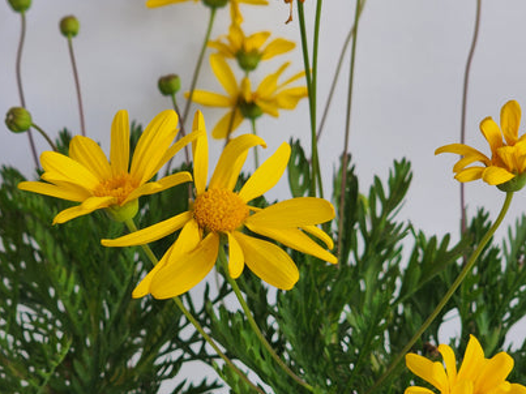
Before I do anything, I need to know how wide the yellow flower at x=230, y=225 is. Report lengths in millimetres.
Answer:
49 millimetres
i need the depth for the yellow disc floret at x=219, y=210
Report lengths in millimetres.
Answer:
270 millimetres
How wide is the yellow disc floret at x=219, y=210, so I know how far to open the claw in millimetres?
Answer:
12 millimetres
